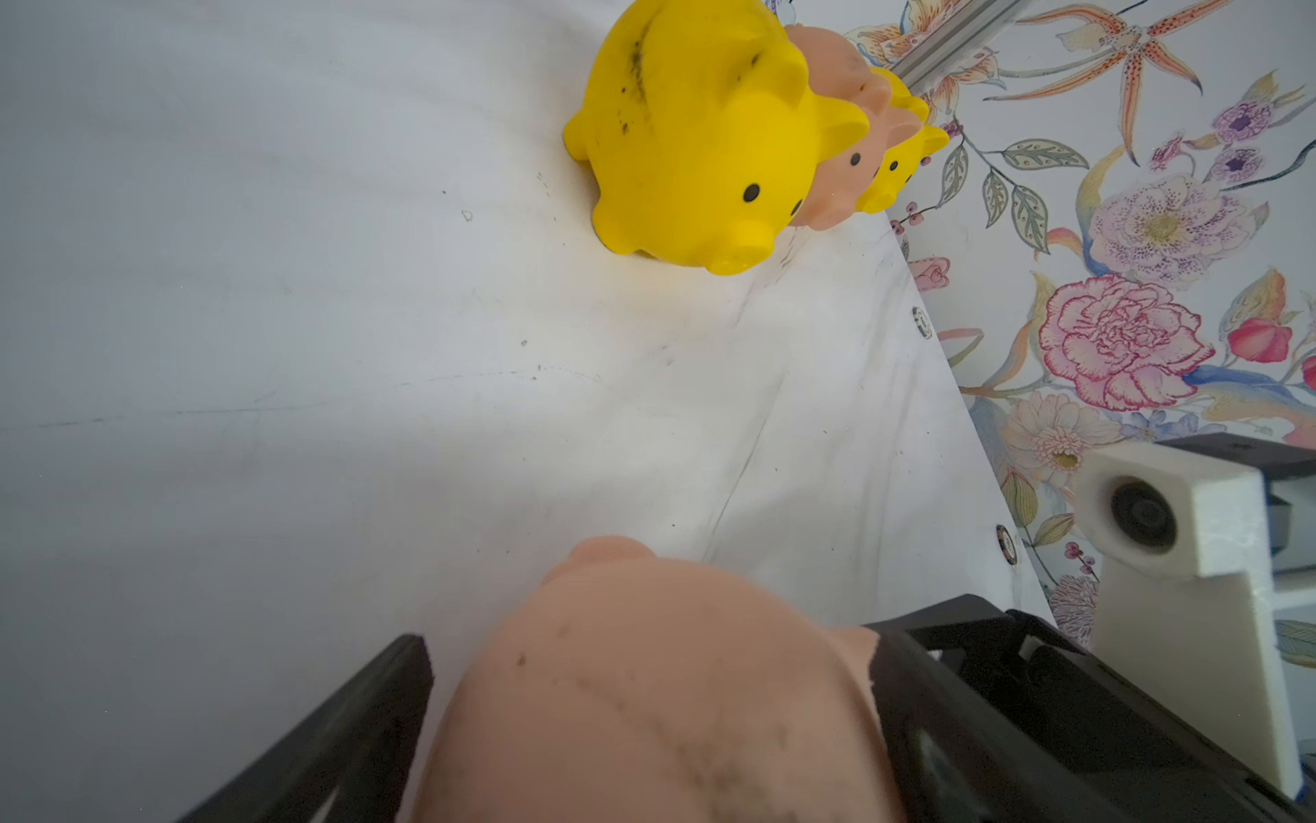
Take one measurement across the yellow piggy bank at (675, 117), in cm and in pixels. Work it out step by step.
Physical size: about 10.3 cm
Edge pixels: (597, 56), (794, 210)
Apparent size = sqrt((794 - 597)^2 + (210 - 56)^2) = 250 px
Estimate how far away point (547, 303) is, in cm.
19.2
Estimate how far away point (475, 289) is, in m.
0.171
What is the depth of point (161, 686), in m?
0.094
